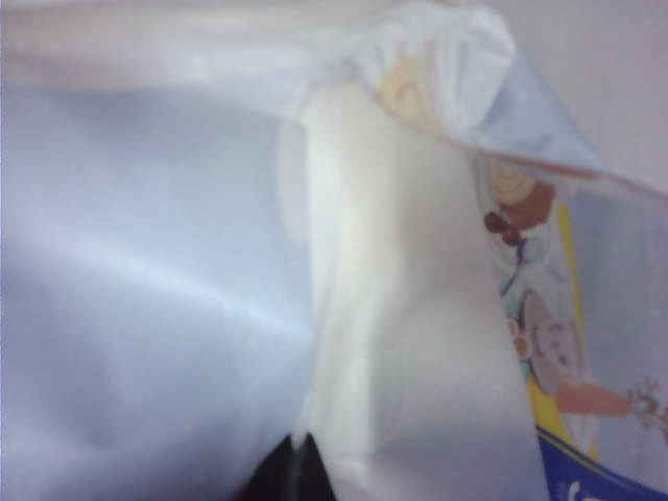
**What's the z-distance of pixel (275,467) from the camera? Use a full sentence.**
Pixel (275,467) lies at roughly 0.083m from the camera.

